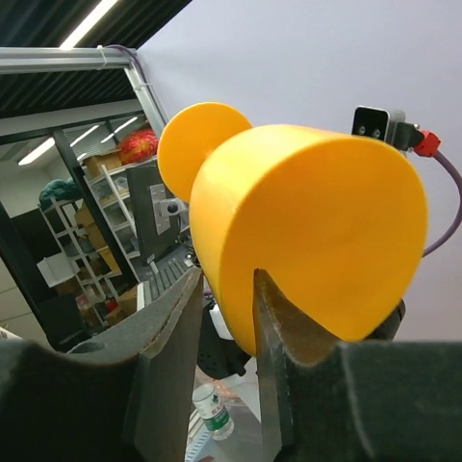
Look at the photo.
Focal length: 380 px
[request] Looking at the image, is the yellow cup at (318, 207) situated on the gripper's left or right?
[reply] right
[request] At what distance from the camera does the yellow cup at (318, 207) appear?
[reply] 15.4 centimetres
